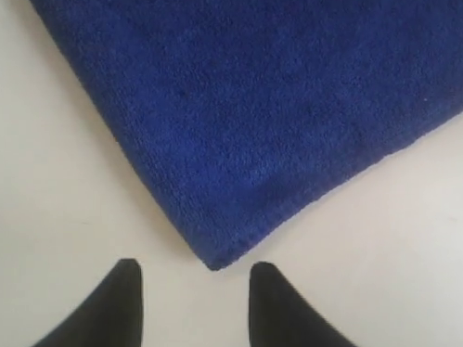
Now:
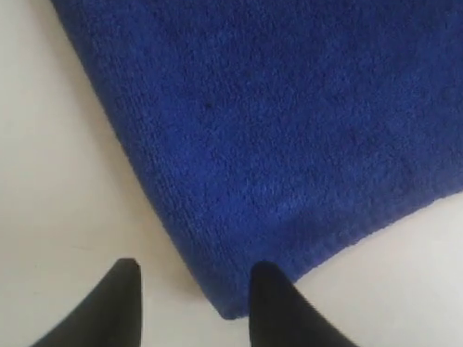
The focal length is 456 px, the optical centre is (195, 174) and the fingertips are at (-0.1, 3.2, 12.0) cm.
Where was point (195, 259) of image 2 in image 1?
[182, 221]
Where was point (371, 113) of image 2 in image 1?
[322, 87]
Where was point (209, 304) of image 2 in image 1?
[197, 259]
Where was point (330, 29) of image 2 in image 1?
[280, 18]
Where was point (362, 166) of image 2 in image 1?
[318, 133]
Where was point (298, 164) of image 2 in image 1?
[263, 136]
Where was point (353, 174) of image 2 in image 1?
[311, 141]
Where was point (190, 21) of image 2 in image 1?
[160, 23]
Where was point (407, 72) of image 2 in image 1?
[350, 49]
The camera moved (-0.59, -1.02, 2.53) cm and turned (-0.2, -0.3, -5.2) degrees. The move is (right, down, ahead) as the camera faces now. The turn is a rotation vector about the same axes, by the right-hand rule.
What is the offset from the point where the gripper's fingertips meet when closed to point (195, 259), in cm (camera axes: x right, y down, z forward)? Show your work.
Same point in image 1: (182, 221)
Lens distortion: small
Corrected for the turn = (182, 221) rotated by (0.2, 0.3, 5.2) degrees = (180, 218)
Shift in y = 218 - 259 = -41 px
Pixels from centre = 218 - 174 = 44 px
Depth = (focal length · move down - pixels from centre · move ahead) / shift = (456 · (-1.02) - 44 · 2.53) / (-41) = (-465.12 - 111.32) / (-41) = -576.44 / (-41) = 14.1 cm
Right of the camera = (x - centre x) · depth / focal length = (195 - 195) · 14.1 / 456 = 0.0 cm
Down from the camera = (y - centre y) · depth / focal length = (259 - 174) · 14.1 / 456 = 2.6 cm
Offset = (right, down, depth) - fingertips = (0.0, 2.6, 14.1) - (-0.1, 3.2, 12.0) = (0.1, -0.6, 2.1) cm
Is that point where the fingertips would close? no
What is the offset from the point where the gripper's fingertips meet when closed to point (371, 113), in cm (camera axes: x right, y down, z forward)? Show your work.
Same point in image 1: (322, 87)
Lens distortion: small
Corrected for the turn = (322, 87) rotated by (0.2, 0.3, 5.2) degrees = (332, 97)
Shift in x = 332 - 371 = -39 px
Pixels from centre = 332 - 195 = 137 px
Depth = (focal length · move right - pixels from centre · move ahead) / shift = (456 · (-0.59) - 137 · 2.53) / (-39) = (-269.04 - 346.61) / (-39) = -615.65 / (-39) = 15.8 cm
Right of the camera = (x - centre x) · depth / focal length = (371 - 195) · 15.8 / 456 = 6.1 cm
Down from the camera = (y - centre y) · depth / focal length = (113 - 174) · 15.8 / 456 = -2.1 cm
Offset = (right, down, depth) - fingertips = (6.1, -2.1, 15.8) - (-0.1, 3.2, 12.0) = (6.2, -5.3, 3.8) cm
Is that point where the fingertips would close? no
